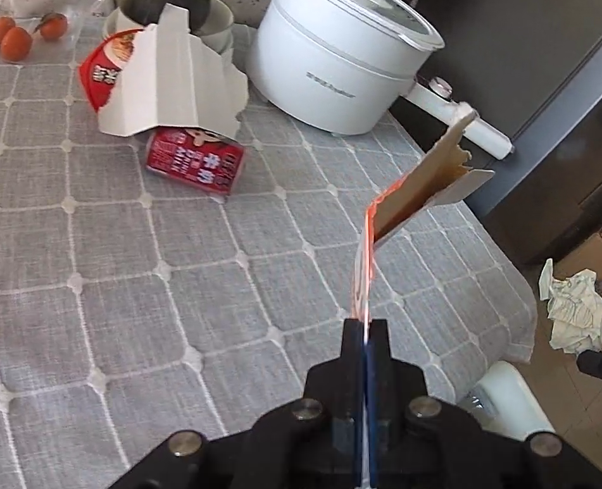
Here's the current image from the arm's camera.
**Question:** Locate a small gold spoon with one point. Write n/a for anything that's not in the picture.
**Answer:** n/a

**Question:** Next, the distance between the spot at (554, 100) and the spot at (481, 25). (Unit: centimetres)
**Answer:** It comes to 24.6 cm.

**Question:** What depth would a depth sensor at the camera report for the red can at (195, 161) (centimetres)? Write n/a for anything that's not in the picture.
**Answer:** 32.2 cm, roughly.

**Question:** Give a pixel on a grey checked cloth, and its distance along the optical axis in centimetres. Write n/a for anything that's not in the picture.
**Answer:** (65, 278), 24.3 cm

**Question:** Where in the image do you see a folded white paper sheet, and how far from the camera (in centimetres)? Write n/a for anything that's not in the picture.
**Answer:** (173, 88), 32.2 cm

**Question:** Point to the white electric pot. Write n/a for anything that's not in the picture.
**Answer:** (347, 57)

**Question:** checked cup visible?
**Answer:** No.

